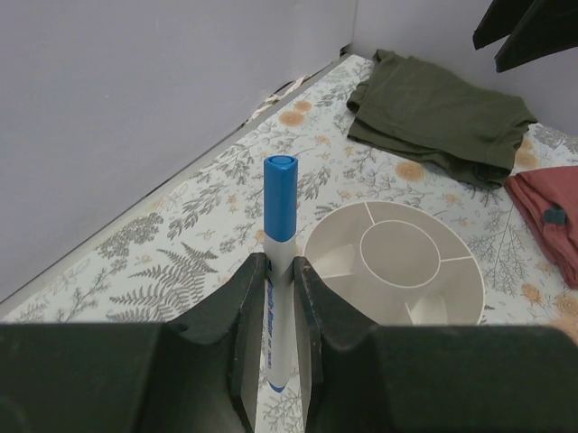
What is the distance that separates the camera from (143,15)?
36.1 cm

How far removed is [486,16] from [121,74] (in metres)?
0.349

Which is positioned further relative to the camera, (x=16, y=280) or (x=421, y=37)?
(x=421, y=37)

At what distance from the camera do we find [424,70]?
0.611 meters

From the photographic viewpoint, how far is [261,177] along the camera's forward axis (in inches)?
19.12

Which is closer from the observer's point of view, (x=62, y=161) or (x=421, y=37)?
(x=62, y=161)

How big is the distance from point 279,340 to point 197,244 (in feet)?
0.871

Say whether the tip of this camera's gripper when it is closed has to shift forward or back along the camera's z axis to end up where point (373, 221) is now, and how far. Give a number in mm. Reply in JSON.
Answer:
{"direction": "forward", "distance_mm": 171}

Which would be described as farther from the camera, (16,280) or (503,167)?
(503,167)

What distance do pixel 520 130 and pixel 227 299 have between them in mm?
576

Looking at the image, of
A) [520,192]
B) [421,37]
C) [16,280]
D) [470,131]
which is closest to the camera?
[16,280]

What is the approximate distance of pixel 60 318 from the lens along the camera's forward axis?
0.355 meters

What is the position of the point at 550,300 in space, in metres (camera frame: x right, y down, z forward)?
(0.291, 0.088, 0.379)

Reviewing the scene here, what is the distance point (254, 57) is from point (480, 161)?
1.183 ft

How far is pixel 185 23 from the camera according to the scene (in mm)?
410

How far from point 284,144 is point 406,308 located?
1.082ft

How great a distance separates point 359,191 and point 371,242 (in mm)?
200

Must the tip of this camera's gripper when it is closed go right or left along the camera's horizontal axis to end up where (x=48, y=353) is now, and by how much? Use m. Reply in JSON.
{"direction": "left", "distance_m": 0.020}

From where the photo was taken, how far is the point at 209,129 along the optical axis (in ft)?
1.742

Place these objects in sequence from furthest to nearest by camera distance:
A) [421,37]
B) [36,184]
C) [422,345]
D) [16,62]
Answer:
[421,37] > [36,184] > [16,62] > [422,345]

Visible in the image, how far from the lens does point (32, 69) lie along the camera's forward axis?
30.2cm

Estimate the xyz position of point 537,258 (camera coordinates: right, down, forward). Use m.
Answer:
(0.302, 0.046, 0.413)

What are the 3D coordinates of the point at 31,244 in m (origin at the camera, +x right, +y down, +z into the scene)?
(-0.272, 0.026, 0.380)

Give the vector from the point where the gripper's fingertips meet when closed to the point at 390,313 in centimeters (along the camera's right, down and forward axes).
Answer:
(8.5, 5.4, 12.3)

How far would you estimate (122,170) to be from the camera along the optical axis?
0.437 metres

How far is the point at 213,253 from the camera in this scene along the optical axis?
0.408m

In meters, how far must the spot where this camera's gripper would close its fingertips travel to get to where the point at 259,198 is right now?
0.317
